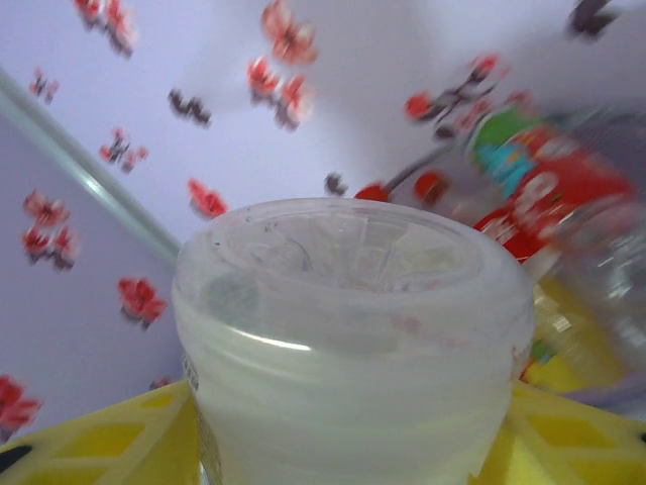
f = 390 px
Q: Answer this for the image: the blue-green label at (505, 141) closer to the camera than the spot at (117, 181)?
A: yes
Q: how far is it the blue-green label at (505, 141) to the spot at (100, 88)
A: 584 millimeters
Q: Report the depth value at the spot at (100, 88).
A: 589 millimeters
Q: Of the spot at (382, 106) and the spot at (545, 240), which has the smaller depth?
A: the spot at (545, 240)
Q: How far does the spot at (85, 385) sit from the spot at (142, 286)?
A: 209 millimeters
